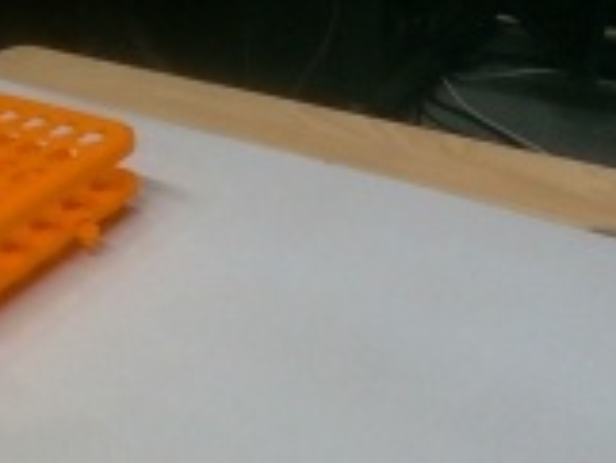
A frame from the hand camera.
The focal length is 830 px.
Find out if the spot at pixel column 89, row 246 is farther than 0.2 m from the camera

Yep

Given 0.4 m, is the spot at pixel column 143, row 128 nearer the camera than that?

Nope

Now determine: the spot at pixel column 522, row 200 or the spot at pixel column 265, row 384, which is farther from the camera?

The spot at pixel column 522, row 200

